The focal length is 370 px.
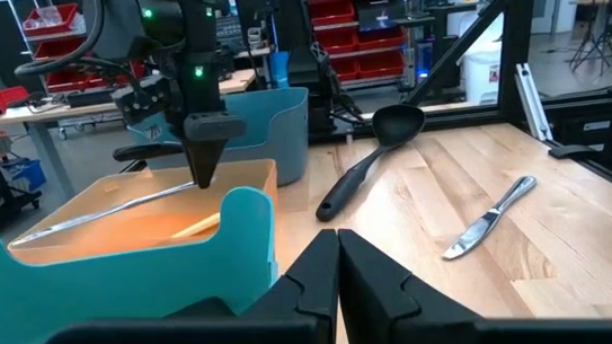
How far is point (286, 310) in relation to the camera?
6.0 centimetres

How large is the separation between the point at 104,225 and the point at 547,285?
0.514 m

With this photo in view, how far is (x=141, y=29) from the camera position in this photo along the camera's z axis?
310 mm

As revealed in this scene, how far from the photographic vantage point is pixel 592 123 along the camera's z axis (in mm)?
686

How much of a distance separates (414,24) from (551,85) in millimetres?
1405

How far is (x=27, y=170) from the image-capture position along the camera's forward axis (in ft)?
9.199

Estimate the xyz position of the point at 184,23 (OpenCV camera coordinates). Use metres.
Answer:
(-0.119, -0.145, 0.359)

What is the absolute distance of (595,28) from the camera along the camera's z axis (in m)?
4.022

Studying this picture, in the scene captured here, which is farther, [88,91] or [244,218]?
[88,91]

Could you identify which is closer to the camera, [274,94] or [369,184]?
[369,184]

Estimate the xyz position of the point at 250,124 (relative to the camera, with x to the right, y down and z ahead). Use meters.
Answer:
(-0.100, -0.085, 0.662)

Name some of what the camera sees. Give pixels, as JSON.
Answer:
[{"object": "silver knife", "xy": [112, 210]}]

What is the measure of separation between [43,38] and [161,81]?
4356 millimetres

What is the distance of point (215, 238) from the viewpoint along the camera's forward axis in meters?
0.299

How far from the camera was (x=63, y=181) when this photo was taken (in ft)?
8.439

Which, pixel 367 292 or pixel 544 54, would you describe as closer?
pixel 367 292

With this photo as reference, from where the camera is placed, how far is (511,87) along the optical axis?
0.671 m

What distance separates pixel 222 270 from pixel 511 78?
0.624 metres
